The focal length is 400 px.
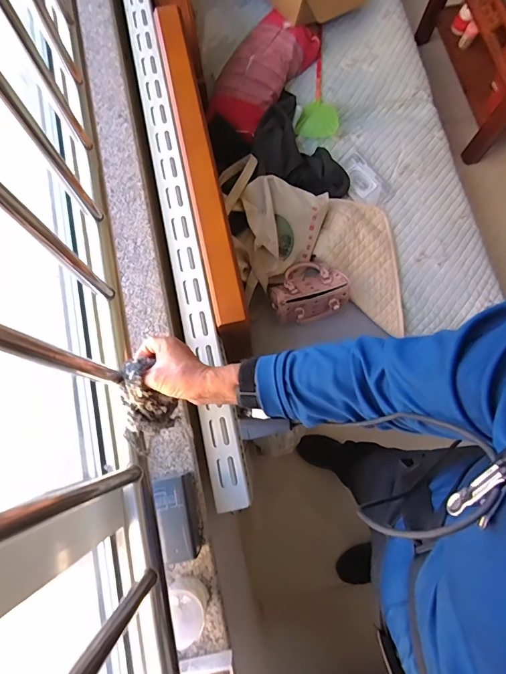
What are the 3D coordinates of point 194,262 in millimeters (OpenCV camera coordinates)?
(-116, -148, 786)

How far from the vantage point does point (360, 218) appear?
1.118m

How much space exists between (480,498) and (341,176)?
1.052m

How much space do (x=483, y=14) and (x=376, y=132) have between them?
2.525 feet

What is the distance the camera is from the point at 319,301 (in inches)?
39.17

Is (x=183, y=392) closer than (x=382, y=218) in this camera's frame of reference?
Yes

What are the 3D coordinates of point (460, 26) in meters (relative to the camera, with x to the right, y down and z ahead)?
(0.834, -1.252, 1.597)

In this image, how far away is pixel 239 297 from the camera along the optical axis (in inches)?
28.10

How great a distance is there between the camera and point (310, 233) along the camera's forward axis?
105.6cm

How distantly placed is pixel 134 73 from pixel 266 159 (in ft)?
1.235

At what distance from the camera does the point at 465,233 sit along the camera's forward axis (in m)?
1.160

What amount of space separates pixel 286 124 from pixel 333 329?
0.596m

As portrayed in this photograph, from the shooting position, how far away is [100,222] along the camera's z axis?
2.029 feet

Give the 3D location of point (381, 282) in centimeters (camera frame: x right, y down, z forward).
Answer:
(35.3, -14.9, 108.6)

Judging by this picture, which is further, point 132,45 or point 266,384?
point 132,45

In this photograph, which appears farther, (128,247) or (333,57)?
(333,57)

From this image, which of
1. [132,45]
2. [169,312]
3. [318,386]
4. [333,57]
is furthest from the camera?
[333,57]

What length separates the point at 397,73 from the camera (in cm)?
130.1

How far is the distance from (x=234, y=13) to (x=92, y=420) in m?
1.281

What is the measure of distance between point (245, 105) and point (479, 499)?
1.193 metres

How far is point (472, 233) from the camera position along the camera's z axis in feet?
3.821

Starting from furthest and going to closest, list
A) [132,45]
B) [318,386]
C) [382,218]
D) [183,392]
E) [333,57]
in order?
[333,57] → [382,218] → [132,45] → [183,392] → [318,386]

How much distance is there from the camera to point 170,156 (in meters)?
0.838
